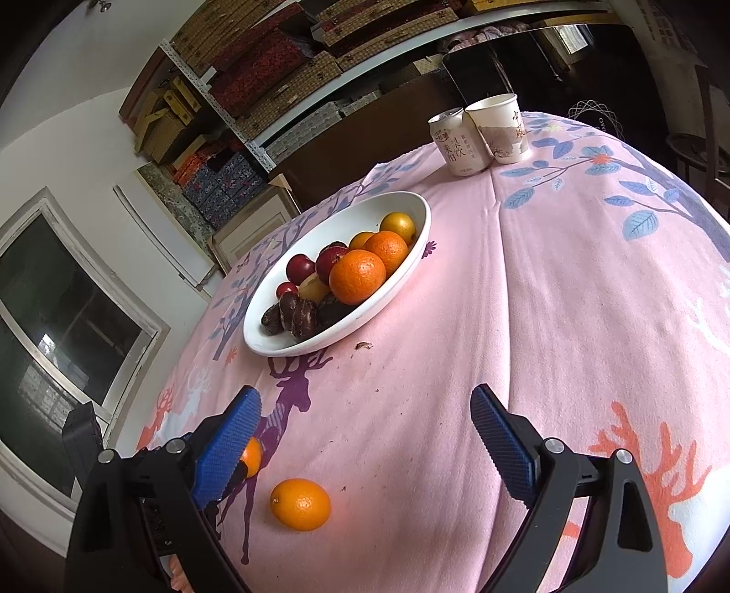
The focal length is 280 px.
[INFO] depth at the bigger orange at x=252, y=456: 0.196 meters.
[INFO] distance from camera to the drink can at x=458, y=143: 0.302 meters.
[INFO] point x=578, y=219-the smaller orange at x=300, y=504 closer to camera: The smaller orange at x=300, y=504.
[INFO] viewer distance to point x=162, y=379: 1.074 meters.
[INFO] the paper cup at x=502, y=127 depth value: 0.255 meters.
[INFO] distance to point x=252, y=182 minus distance to the white bowl at x=410, y=264: 1.070 meters.
[INFO] distance from the small scrap at x=363, y=345 to the bigger orange at x=252, y=456: 0.135 meters.
